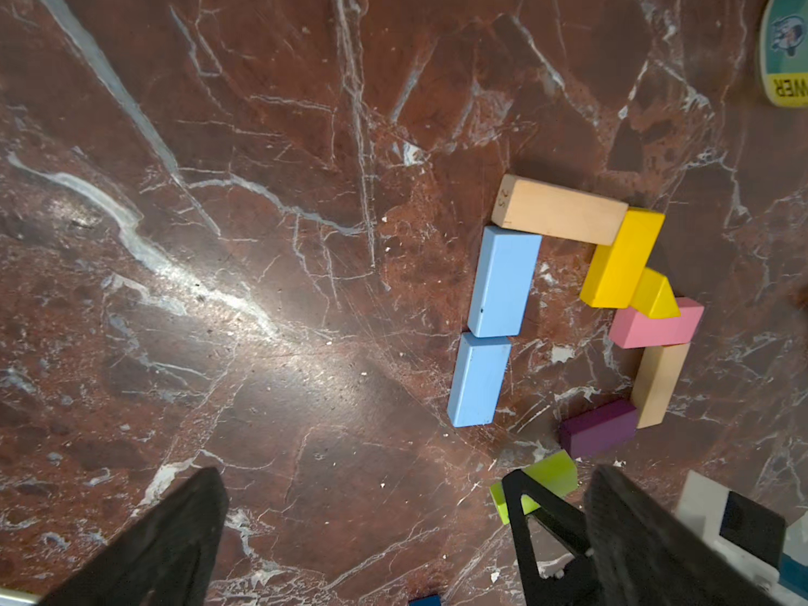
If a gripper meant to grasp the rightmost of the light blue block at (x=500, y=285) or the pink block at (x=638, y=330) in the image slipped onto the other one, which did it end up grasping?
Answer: the light blue block
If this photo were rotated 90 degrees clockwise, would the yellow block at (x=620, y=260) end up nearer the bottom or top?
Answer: bottom
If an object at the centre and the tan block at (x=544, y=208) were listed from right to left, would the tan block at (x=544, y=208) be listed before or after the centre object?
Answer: before
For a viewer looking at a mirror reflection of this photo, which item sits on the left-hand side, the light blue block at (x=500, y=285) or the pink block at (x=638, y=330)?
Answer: the pink block
